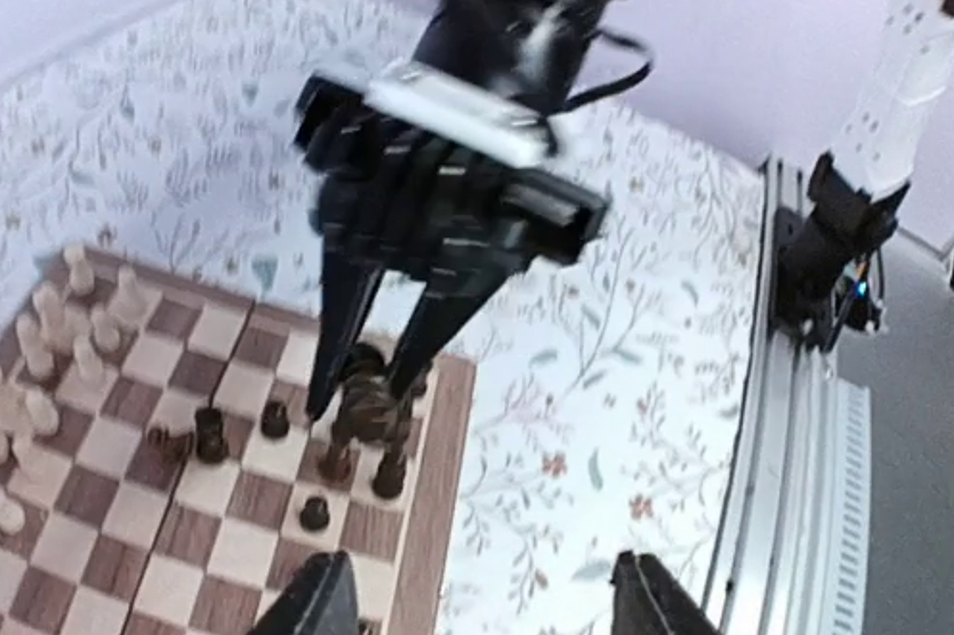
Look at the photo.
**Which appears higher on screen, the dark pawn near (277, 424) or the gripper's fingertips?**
The dark pawn near (277, 424).

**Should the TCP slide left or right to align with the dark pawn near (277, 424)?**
Left.

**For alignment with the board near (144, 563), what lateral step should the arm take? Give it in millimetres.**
Left 164 mm.

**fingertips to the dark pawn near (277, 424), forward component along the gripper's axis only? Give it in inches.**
7.5 in.

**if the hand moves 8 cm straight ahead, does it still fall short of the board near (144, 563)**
Yes.

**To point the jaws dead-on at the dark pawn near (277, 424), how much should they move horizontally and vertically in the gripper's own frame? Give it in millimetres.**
Left 109 mm; down 134 mm.

